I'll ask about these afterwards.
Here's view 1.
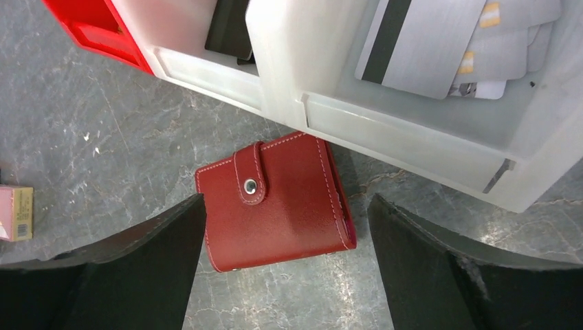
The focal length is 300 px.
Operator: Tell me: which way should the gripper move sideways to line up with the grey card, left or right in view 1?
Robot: right
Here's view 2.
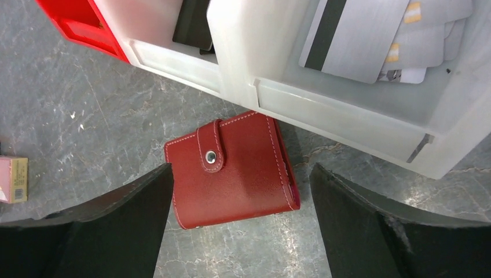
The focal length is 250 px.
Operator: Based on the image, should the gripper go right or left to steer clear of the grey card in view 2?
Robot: left
